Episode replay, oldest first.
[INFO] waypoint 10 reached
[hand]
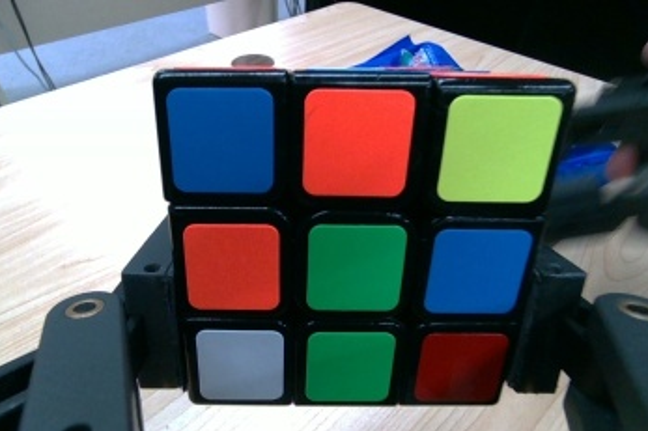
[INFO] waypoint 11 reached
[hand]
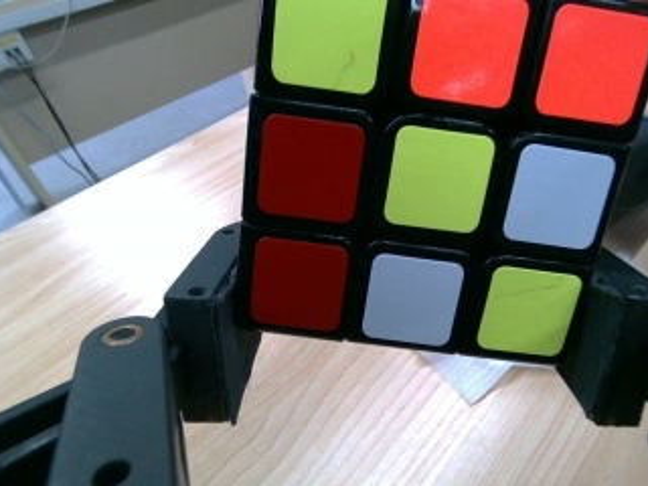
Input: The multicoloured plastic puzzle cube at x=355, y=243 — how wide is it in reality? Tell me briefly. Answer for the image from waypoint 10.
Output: That'd be about 6.2cm.
